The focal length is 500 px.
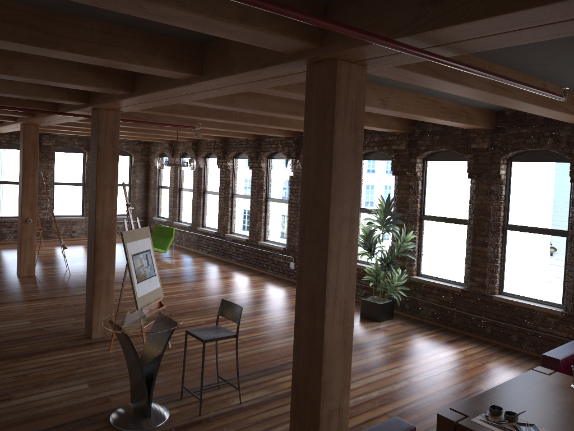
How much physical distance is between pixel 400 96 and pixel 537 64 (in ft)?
5.77

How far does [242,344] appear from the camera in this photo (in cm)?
672

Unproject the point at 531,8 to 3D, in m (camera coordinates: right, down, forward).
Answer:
(1.03, -0.77, 2.09)

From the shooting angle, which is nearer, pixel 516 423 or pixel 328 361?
pixel 328 361

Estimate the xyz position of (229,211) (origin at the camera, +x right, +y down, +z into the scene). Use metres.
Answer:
(-1.50, 0.51, 13.01)

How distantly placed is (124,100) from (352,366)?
4.18 m

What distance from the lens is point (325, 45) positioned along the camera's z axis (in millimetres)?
3036

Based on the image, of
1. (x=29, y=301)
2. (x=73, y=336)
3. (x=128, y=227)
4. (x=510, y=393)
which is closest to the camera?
(x=510, y=393)

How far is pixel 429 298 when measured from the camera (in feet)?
26.8

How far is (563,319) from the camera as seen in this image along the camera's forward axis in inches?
259

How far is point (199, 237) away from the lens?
1400 centimetres

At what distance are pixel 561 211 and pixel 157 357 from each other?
219 inches

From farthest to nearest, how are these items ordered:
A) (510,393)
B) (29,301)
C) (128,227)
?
(128,227) → (29,301) → (510,393)

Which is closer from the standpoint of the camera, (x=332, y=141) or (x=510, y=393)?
(x=332, y=141)

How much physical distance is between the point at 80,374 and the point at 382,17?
4.99 meters

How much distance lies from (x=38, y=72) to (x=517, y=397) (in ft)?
17.0

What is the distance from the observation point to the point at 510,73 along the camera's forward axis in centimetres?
454

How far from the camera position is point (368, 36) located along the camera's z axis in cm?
243

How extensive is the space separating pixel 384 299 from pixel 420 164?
234 centimetres

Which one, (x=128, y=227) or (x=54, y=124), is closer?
(x=54, y=124)

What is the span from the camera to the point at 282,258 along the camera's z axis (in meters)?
11.1

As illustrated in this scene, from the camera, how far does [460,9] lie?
2.34 metres

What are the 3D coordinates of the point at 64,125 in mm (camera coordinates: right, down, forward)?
(-4689, -1402, 10475)
